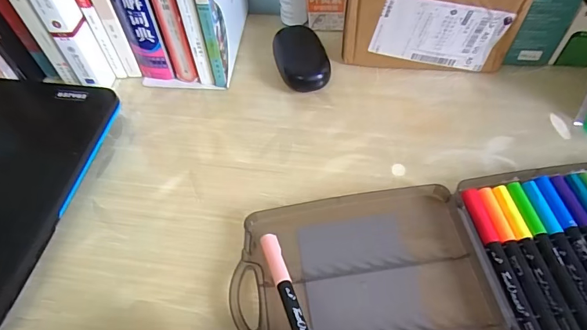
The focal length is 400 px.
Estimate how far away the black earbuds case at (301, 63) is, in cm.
46.5
